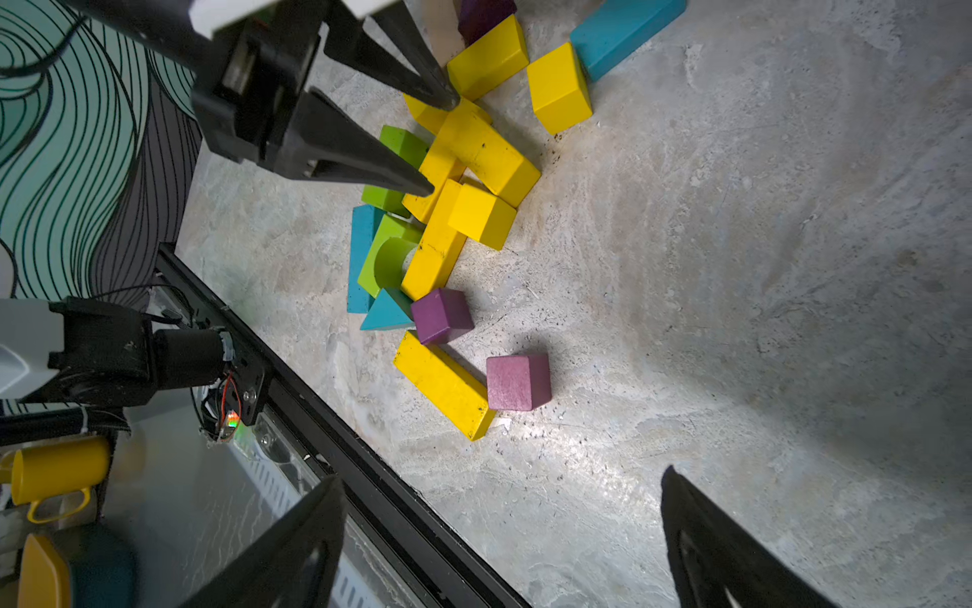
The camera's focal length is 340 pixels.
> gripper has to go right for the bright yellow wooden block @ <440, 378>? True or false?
False.
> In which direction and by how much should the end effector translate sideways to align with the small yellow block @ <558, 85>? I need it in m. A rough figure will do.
Right 0.04 m.
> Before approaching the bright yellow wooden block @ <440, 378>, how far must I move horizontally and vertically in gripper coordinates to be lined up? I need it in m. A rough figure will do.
Left 0.04 m, then down 0.07 m.
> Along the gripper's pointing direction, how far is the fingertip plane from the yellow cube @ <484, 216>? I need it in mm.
Approximately 162 mm.
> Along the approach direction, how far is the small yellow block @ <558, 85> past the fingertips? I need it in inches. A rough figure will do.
Approximately 7 in.
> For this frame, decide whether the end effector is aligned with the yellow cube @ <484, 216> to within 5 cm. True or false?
True.
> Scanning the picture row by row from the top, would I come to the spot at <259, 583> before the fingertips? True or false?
False.
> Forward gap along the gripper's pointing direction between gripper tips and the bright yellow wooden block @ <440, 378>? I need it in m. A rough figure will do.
Approximately 0.14 m.
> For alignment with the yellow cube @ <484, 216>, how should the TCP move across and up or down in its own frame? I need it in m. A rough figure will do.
Left 0.01 m, then up 0.03 m.
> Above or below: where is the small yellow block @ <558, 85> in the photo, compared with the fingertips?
Above.
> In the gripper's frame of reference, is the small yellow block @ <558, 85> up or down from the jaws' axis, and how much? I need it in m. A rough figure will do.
Up 0.10 m.
